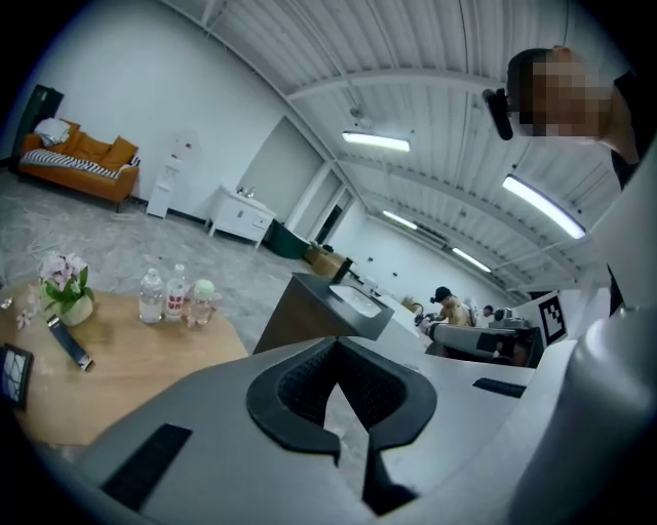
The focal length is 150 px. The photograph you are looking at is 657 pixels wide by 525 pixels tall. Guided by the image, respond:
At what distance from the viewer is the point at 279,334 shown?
725 mm

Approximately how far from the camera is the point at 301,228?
14.152 feet

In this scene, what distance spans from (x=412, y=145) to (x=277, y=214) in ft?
10.256

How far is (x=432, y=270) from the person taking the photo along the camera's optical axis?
4.207m

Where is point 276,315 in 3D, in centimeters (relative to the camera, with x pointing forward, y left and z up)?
(75.0, 28.6, -28.2)

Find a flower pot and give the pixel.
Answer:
(63, 289)

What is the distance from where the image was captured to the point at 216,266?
1.591 meters

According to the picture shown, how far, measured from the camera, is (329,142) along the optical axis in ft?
10.098

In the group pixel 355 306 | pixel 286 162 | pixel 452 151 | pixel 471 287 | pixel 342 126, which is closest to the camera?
pixel 355 306

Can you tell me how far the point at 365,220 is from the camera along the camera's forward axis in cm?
544.1

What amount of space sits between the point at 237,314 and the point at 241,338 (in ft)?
0.891

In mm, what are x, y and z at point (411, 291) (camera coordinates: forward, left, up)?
(4398, -2398, -947)

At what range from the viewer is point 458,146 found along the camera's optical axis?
4.655 feet

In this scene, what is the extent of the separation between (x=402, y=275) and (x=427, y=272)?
0.756m

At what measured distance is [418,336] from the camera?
1616 millimetres

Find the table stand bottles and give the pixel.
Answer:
(151, 300)

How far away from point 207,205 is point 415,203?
15.135 feet

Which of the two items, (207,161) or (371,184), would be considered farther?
(371,184)

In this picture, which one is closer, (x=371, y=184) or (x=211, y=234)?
(x=211, y=234)
